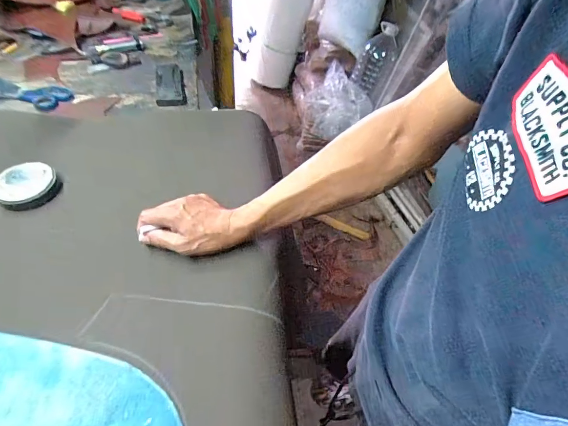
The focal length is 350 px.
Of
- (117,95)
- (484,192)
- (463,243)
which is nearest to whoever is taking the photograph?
(484,192)

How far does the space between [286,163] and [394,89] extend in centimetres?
73.1

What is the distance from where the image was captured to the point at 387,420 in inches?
14.84

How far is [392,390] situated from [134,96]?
2.305 ft

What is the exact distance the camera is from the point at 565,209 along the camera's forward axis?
18.5cm

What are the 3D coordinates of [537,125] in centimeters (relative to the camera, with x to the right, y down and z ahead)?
(15.1, -5.2, 19.9)

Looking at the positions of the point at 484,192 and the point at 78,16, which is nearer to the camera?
the point at 484,192

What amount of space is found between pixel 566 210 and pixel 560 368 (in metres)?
0.086

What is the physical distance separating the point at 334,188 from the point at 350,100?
58.11 inches

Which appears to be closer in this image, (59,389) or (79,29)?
(59,389)

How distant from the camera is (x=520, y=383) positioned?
215mm

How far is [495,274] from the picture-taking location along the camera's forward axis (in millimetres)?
233

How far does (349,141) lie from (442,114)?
0.111m

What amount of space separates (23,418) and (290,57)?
2143 mm

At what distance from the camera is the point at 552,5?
192mm

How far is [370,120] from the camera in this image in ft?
1.227

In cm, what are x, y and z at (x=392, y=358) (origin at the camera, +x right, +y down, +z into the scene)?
(11.0, 14.5, 35.3)

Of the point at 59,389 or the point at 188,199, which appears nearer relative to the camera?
the point at 59,389

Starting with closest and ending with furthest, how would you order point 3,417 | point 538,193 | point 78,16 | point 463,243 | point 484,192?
1. point 538,193
2. point 484,192
3. point 463,243
4. point 3,417
5. point 78,16

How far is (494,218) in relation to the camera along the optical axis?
0.759 ft

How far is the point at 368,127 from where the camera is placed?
1.230 ft

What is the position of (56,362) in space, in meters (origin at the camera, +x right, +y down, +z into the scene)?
(-0.238, 0.156, 0.388)

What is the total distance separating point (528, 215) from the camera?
20.7 centimetres
